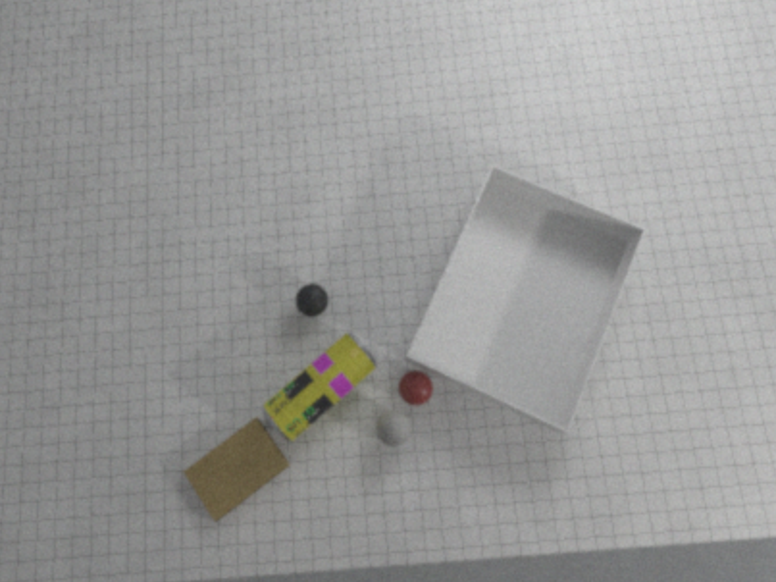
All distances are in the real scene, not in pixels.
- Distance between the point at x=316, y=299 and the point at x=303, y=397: 11.4 centimetres
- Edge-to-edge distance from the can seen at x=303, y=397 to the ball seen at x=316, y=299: 3.8 centimetres
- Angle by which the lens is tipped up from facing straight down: 11 degrees
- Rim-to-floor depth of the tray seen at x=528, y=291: 5.4 centimetres
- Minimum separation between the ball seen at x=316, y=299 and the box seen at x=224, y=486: 12.9 centimetres
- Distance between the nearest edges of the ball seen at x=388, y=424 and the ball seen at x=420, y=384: 1.2 centimetres
